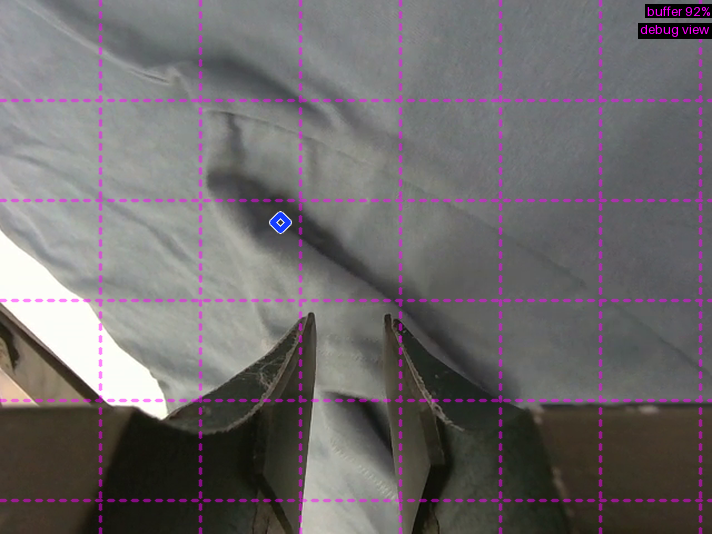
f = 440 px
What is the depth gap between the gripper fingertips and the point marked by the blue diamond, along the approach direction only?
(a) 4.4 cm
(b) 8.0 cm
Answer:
a
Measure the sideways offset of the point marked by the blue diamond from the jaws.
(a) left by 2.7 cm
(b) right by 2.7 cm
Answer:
a
